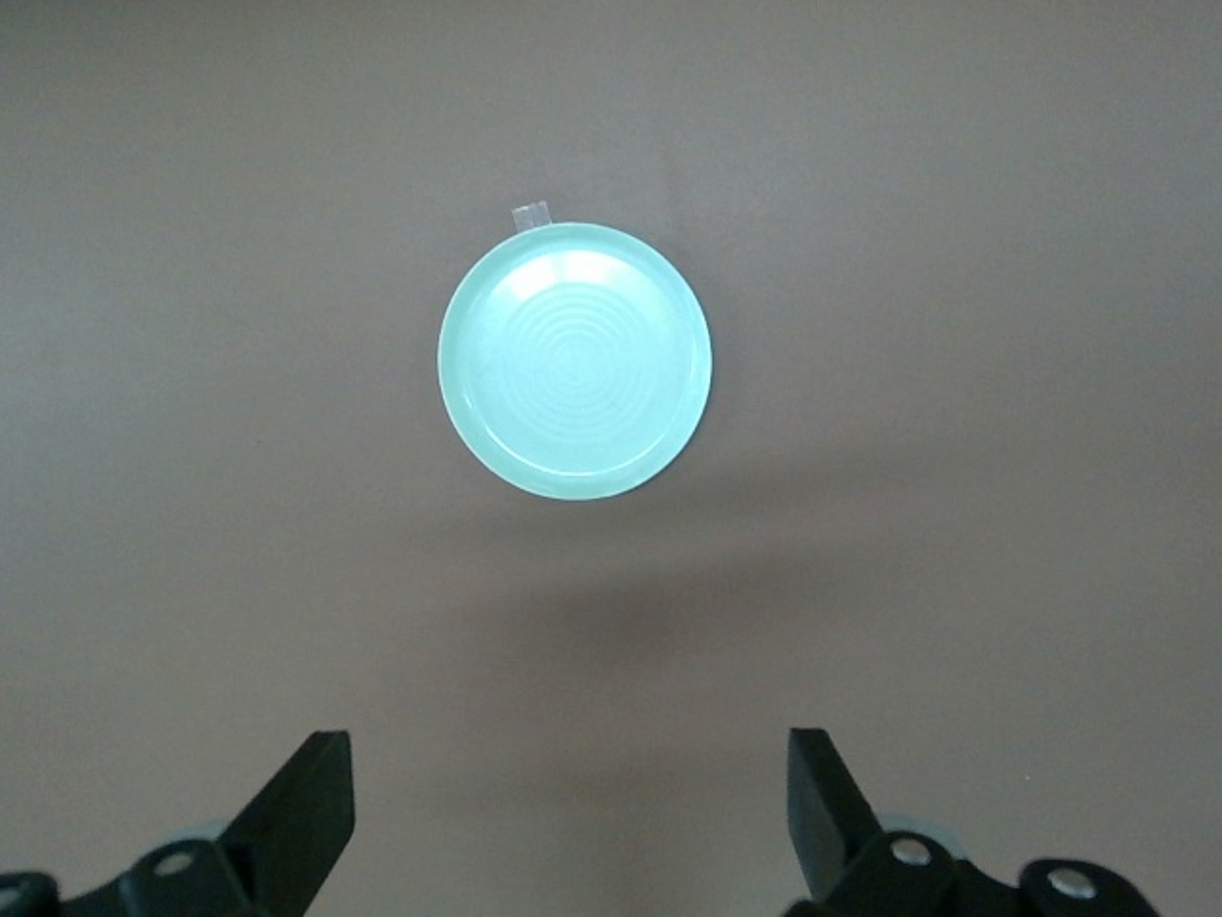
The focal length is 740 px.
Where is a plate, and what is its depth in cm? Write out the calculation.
Location: (575, 354)
Opposite edges: (574, 224), (574, 499)
Size in the image = 499 - 224 = 275 px
True size ≈ 18.5 cm
Distance = focal length * true size / size in the image = 740 * 18.5 / 275 = 49.8 cm
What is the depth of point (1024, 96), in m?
0.462
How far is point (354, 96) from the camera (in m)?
0.481
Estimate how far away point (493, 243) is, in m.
0.498
